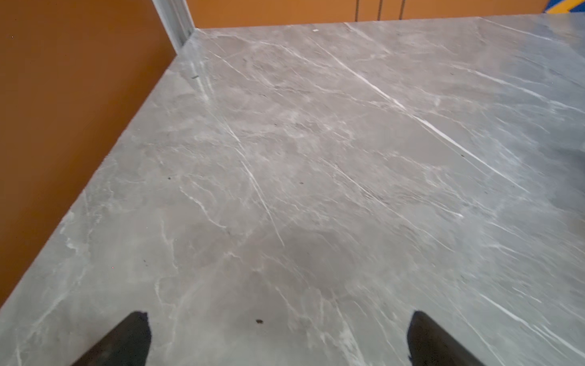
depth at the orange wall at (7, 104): 277 millimeters
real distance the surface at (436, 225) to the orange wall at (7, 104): 463 millimeters
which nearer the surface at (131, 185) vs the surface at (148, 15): the surface at (131, 185)
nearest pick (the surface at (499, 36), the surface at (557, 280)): the surface at (557, 280)
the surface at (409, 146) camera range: 317 millimeters
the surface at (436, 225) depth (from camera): 263 millimeters
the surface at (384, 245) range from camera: 257 millimeters
